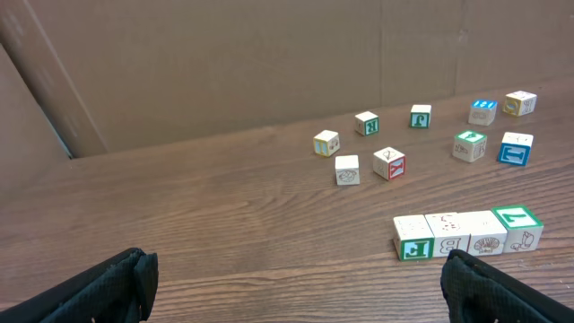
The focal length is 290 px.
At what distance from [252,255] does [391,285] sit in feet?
0.476

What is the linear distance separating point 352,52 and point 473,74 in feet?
0.804

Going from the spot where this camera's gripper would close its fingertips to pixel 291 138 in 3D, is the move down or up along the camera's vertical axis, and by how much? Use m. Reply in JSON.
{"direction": "up", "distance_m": 0.078}

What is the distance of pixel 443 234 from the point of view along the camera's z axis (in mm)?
261

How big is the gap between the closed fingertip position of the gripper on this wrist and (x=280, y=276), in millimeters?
210

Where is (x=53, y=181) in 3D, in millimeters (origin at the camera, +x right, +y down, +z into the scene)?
(-476, 40, 585)

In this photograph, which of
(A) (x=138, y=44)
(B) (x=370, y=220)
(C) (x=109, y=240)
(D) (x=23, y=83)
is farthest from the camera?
(D) (x=23, y=83)

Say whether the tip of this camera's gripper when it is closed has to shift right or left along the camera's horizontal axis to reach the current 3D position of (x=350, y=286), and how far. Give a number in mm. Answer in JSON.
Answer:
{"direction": "right", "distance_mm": 58}

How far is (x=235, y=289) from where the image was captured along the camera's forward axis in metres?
0.286

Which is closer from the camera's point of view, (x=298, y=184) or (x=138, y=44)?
(x=298, y=184)

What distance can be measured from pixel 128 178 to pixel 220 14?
34.3 centimetres

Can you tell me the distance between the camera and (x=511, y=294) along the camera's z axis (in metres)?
0.065

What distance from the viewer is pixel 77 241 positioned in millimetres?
398

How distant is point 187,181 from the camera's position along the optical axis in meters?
0.486

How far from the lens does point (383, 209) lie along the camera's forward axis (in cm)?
34.5

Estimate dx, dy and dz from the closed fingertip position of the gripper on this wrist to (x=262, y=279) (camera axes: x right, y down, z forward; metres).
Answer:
(-0.024, 0.084, 0.196)

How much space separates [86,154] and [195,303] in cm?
60.1

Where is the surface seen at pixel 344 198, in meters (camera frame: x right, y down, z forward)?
(0.073, 0.047, 0.374)

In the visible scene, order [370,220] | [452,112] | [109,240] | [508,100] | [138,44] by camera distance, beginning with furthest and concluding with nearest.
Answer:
1. [138,44]
2. [452,112]
3. [508,100]
4. [109,240]
5. [370,220]

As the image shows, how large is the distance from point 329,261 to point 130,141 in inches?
22.73

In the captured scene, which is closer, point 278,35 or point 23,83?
point 278,35

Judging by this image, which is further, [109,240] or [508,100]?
[508,100]

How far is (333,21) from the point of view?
528mm

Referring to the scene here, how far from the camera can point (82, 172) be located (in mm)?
594

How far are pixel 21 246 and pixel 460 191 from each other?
1.958ft

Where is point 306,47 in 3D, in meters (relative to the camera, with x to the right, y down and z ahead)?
(0.035, -0.218, 0.552)

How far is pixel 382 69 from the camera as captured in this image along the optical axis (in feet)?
1.861
